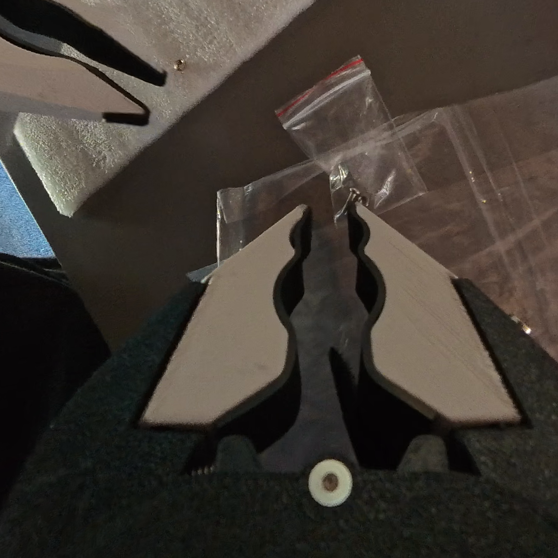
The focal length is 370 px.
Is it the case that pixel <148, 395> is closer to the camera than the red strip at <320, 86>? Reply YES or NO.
YES.
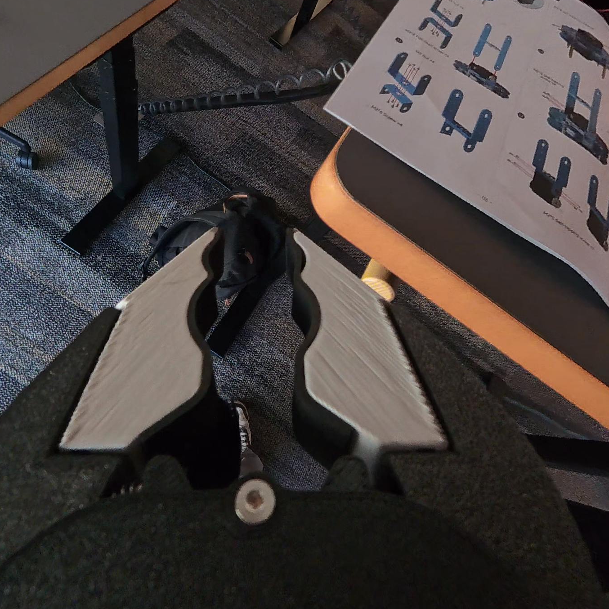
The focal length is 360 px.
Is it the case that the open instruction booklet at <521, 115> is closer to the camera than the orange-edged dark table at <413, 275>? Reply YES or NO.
NO.
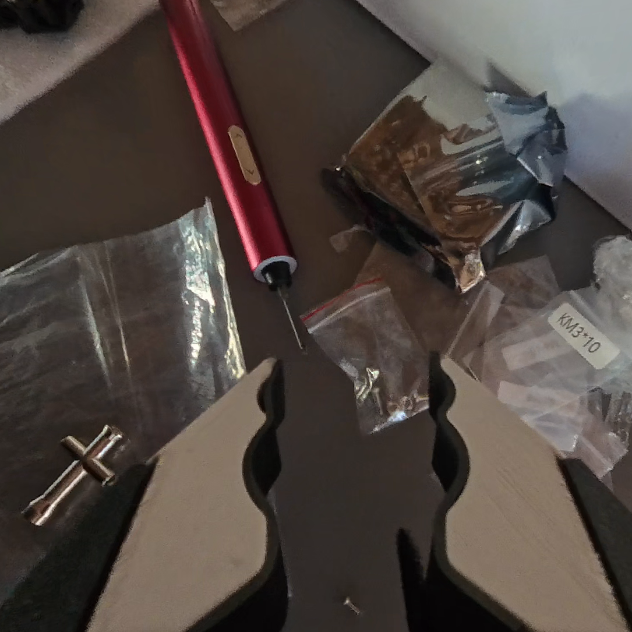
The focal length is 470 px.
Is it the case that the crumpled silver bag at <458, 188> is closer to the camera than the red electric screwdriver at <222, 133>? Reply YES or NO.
YES.
